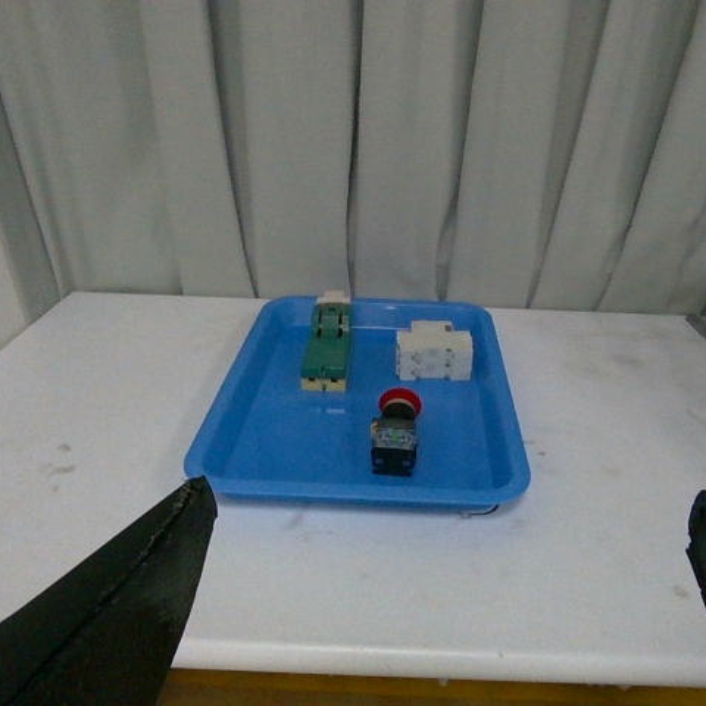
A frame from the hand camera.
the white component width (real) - 7.7 centimetres
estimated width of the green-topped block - 4.5 centimetres
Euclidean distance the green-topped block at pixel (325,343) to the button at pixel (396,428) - 16.1 centimetres
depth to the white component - 59.3 centimetres
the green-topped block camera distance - 60.1 centimetres
